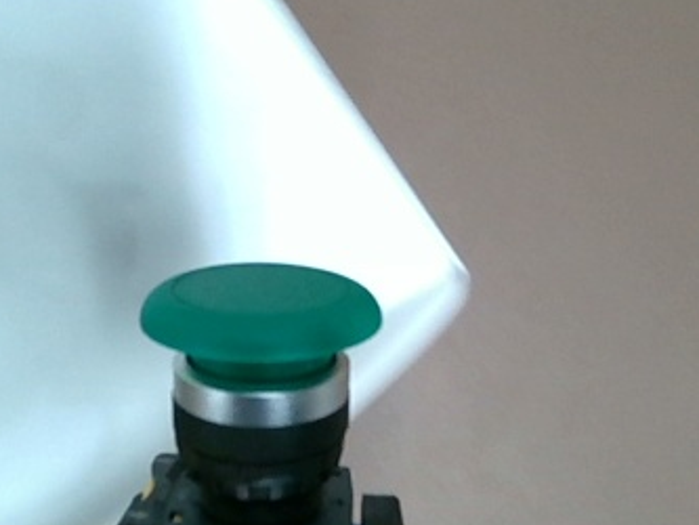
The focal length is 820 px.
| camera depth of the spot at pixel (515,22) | 15.5 inches |
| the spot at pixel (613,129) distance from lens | 15.8 inches |
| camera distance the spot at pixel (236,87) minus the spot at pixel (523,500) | -2.1 inches |
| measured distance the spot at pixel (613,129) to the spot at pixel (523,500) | 7.4 inches |
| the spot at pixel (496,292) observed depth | 15.7 inches |
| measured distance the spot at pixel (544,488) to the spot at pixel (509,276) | 4.2 inches |
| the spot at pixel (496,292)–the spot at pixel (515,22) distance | 5.2 inches |
